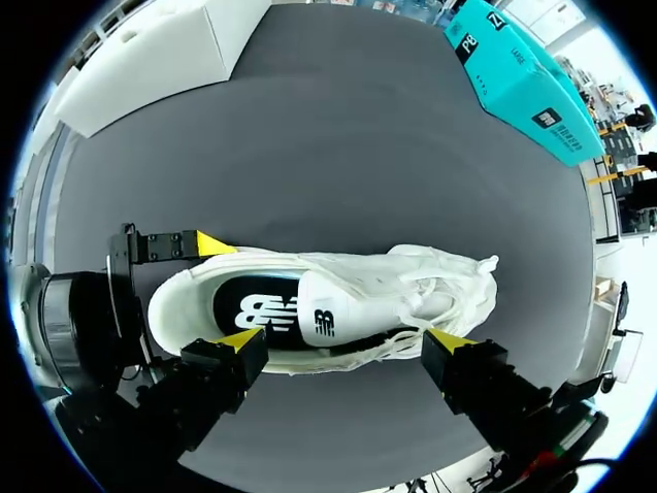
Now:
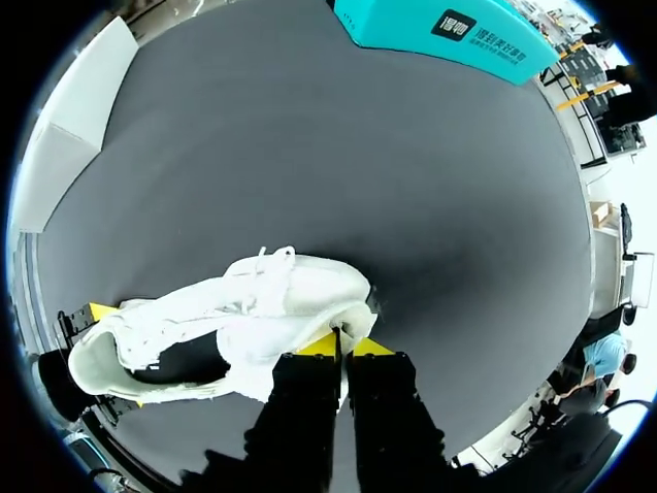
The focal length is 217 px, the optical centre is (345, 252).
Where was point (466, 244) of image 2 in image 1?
[522, 278]
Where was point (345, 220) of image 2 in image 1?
[471, 239]
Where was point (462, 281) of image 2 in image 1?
[516, 302]
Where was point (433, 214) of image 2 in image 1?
[511, 251]
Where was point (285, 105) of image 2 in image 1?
[444, 140]
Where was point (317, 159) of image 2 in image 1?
[462, 191]
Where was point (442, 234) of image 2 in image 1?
[513, 267]
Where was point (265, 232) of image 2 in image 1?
[426, 230]
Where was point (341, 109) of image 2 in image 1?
[476, 160]
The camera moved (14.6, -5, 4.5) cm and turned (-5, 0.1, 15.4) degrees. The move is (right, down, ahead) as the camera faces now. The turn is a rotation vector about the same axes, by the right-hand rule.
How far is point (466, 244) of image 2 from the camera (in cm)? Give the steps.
Same point in image 1: (522, 278)
Lens distortion: too large to triangulate
Depth ≈ 21.3 cm
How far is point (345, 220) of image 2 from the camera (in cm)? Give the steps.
Same point in image 1: (471, 239)
Lens distortion: too large to triangulate
Depth ≈ 19.0 cm
